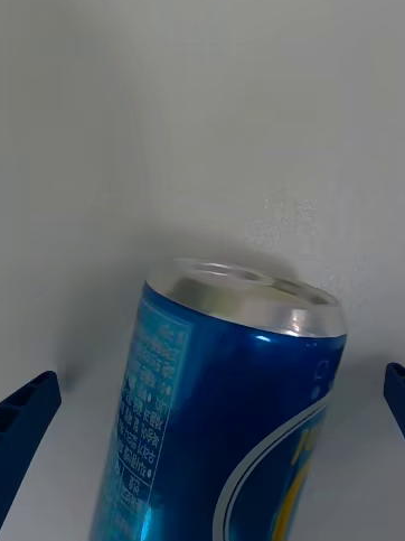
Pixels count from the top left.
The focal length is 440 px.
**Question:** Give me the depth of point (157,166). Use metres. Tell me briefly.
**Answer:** I'd estimate 0.136 m.

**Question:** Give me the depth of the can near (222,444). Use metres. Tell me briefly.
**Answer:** I'd estimate 0.093 m.

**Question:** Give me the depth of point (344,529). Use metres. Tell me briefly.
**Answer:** I'd estimate 0.135 m.

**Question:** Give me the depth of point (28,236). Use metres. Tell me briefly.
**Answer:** I'd estimate 0.140 m.

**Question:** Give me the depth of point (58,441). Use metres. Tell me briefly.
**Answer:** I'd estimate 0.146 m.

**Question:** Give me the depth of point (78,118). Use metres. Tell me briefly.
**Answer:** I'd estimate 0.135 m.

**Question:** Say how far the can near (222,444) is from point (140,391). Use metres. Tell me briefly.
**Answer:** It's about 0.021 m.

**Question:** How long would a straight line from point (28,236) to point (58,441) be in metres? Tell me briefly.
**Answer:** Roughly 0.066 m.

